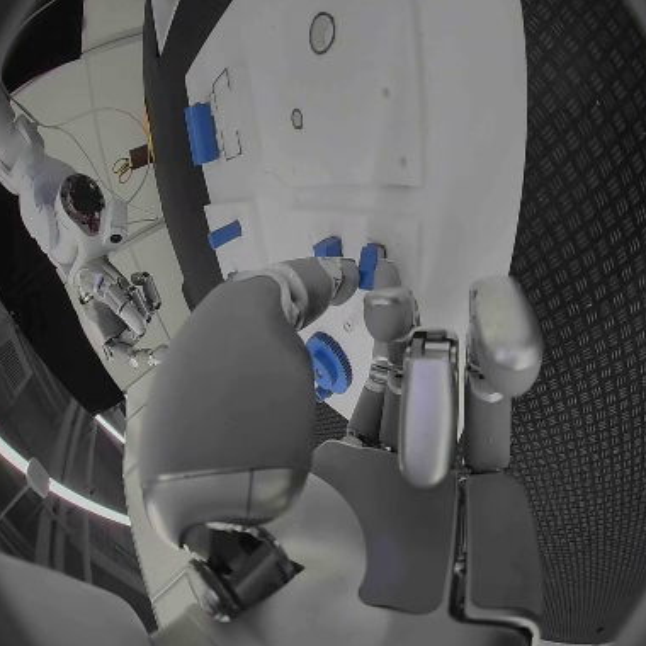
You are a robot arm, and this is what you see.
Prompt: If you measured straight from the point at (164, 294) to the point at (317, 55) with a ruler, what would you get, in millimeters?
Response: 2053 mm

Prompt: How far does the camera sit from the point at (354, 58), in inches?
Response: 3.6 in

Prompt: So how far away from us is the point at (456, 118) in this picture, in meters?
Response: 0.079 m

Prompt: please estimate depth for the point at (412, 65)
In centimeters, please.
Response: 7.7 cm

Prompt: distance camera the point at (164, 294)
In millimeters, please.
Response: 1681 mm

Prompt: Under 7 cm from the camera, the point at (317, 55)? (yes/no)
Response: no

